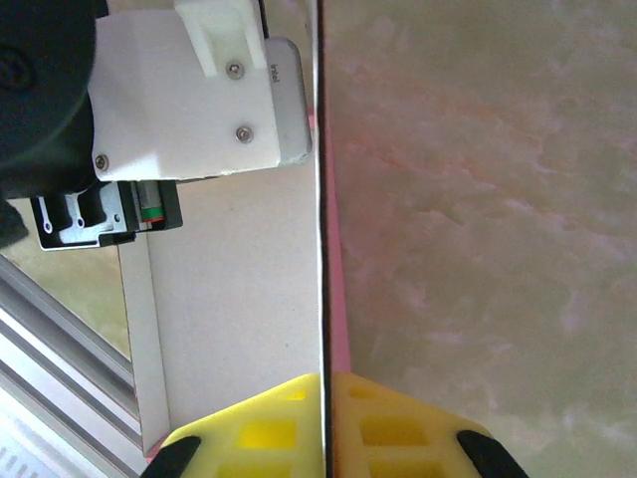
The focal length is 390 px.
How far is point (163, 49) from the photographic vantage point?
119 mm

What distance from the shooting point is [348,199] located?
23.4 cm

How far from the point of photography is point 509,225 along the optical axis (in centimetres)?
22.2

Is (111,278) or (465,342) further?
(111,278)

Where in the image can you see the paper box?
[323,239]

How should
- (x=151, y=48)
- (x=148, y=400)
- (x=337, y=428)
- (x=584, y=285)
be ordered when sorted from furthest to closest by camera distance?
1. (x=148, y=400)
2. (x=584, y=285)
3. (x=151, y=48)
4. (x=337, y=428)

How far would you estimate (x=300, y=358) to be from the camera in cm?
25.5

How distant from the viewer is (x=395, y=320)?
0.242 m

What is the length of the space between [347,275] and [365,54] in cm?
13.0

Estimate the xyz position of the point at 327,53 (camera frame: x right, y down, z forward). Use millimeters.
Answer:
(4, -108, 223)

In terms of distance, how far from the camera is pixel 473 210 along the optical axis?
22.4 centimetres

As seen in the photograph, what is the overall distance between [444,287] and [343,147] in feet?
0.339

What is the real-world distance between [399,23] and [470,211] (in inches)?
4.45

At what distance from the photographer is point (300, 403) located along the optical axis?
0.075m

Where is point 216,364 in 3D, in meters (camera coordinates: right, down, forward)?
(-0.071, 0.085, 0.263)

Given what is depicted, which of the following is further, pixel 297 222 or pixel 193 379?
pixel 193 379

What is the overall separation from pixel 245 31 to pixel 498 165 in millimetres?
162

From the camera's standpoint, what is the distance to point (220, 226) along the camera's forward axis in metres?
0.241
